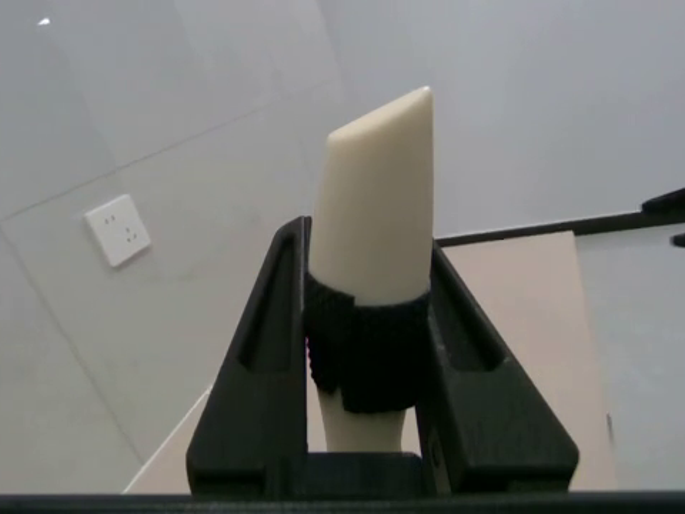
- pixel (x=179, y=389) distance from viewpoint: 29.4 inches
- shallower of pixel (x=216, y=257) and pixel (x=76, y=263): Pixel (x=76, y=263)
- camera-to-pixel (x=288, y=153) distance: 47.2 inches
